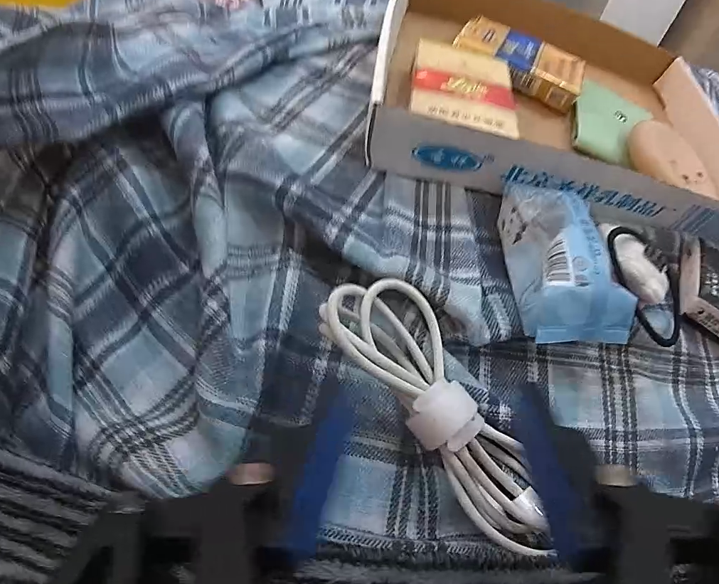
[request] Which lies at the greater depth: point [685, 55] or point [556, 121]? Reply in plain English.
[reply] Point [685, 55] is the farther one.
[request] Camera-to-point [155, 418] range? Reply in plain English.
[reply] Point [155, 418] sits about 13.4 centimeters away.
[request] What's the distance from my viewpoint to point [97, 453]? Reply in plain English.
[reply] That's 11.6 centimeters.
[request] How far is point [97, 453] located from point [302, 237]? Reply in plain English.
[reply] 11.2 centimeters
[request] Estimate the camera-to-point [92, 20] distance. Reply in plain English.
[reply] 13.5 centimeters.
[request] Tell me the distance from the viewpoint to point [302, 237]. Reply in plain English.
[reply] Estimated at 17.2 centimeters.
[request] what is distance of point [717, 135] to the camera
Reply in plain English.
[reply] 21.2 centimeters.
